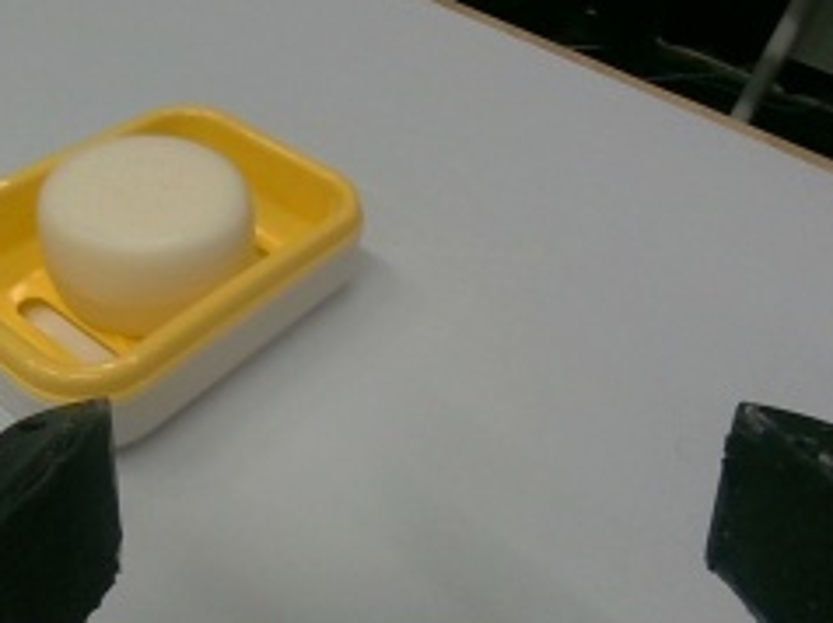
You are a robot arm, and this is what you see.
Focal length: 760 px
the round cream soap bar @ (145, 197) width (real) (millimeters) = 64
